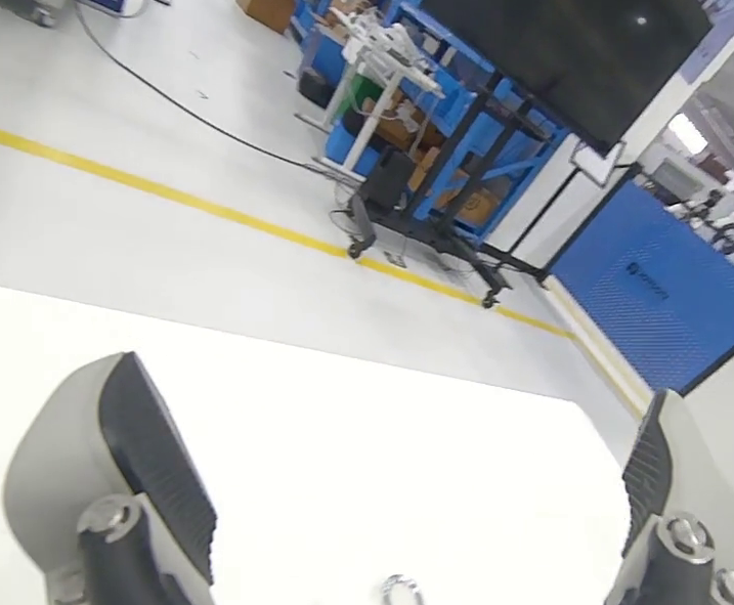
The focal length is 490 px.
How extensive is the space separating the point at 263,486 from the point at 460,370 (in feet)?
6.21

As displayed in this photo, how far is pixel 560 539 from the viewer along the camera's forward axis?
515mm

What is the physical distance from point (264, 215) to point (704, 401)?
110.39 inches

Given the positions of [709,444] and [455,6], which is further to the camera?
[709,444]

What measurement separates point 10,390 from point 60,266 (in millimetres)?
1260

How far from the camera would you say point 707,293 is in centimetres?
293.3

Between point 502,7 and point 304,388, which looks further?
point 502,7

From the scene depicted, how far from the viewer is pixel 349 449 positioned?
453 mm

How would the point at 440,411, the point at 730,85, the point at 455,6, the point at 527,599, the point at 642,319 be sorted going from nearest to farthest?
the point at 527,599 → the point at 440,411 → the point at 455,6 → the point at 642,319 → the point at 730,85

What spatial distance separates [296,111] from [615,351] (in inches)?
112.25

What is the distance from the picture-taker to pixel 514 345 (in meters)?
2.75

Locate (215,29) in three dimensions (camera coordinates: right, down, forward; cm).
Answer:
(-115.2, -207.9, 411.1)

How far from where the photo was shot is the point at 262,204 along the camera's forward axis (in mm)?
2353

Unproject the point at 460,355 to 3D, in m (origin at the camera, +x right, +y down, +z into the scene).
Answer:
(0.442, 0.251, 2.299)

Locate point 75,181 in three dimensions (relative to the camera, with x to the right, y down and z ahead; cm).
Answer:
(-95.8, -39.2, 174.6)

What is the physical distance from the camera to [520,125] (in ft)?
8.63

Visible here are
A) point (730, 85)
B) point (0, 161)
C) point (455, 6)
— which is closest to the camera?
point (0, 161)

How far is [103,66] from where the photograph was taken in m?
2.49

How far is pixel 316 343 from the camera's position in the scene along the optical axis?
1.77 m

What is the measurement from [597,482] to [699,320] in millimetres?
2916

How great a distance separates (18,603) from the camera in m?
0.24

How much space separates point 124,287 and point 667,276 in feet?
10.52

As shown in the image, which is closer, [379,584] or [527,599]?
[379,584]
